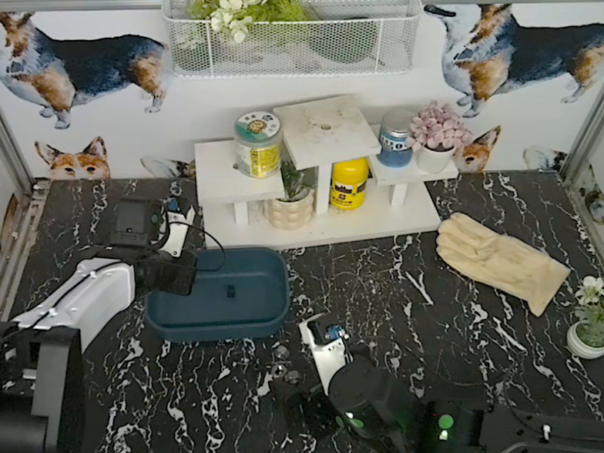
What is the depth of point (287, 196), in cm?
112.5
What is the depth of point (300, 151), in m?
0.97
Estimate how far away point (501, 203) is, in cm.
119.9
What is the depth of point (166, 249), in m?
0.86
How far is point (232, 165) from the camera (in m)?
1.04
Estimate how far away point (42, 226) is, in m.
1.17
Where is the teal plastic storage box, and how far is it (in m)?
(244, 294), 1.054 m
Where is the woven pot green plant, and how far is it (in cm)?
(294, 210), 108.1 cm
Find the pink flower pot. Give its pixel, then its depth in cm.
(435, 135), 94.6 cm
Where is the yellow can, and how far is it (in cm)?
(350, 177), 109.5 cm
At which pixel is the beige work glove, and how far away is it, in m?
(518, 270), 1.084 m
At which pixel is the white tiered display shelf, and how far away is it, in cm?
(332, 179), 109.8 cm
